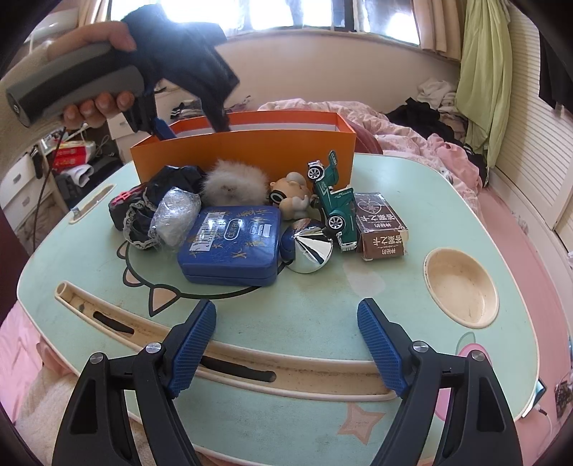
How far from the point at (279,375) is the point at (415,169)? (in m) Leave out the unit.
0.334
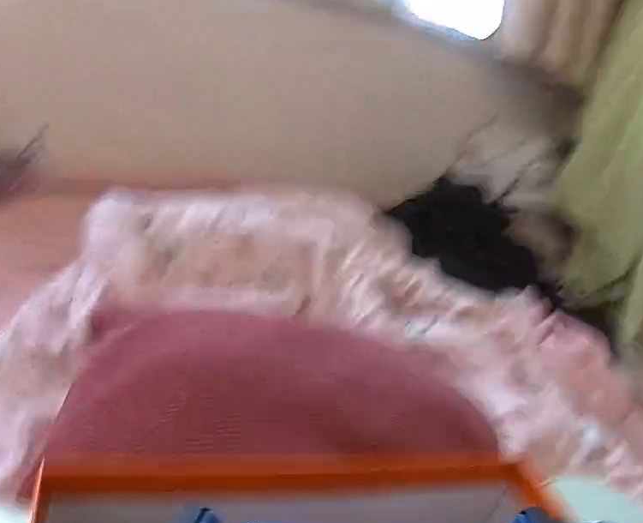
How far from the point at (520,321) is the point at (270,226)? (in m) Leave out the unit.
0.377
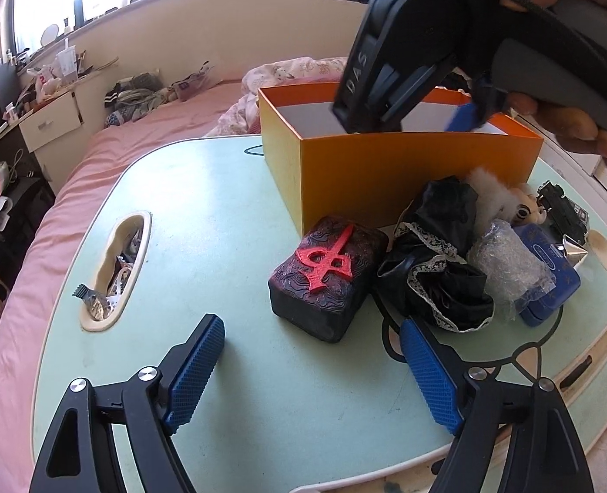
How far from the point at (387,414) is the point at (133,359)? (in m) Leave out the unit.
0.121
